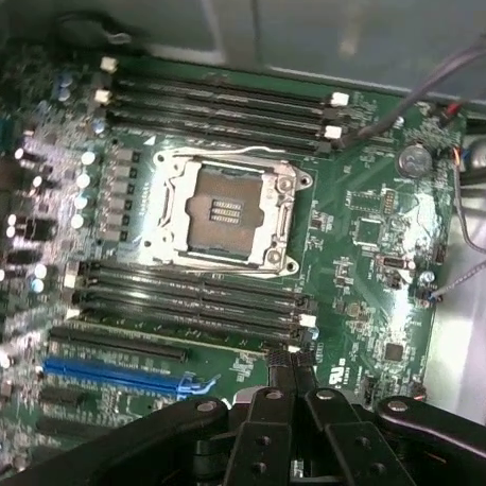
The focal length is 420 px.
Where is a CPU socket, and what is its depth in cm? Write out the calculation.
Position in the image: (221, 205)
Edges: (150, 203), (289, 222)
Apparent span = √((289 - 150)² + (222 - 203)²) = 140 px
True span ≈ 9.2 cm
Depth = focal length × true span / apparent span = 420 × 9.2 / 140 = 27.6 cm
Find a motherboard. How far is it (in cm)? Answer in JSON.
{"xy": [190, 230], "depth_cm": 27.0}
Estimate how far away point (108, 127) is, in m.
0.273
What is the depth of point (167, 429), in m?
0.089
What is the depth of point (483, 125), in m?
0.280
